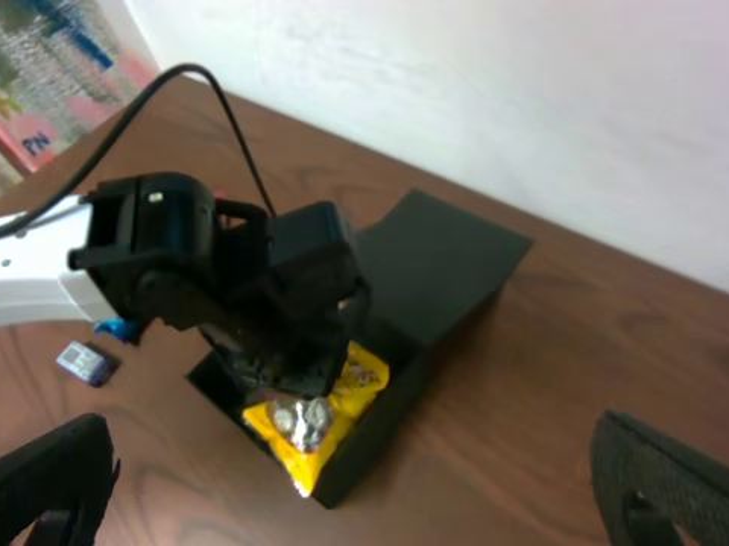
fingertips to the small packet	39.9 centimetres.
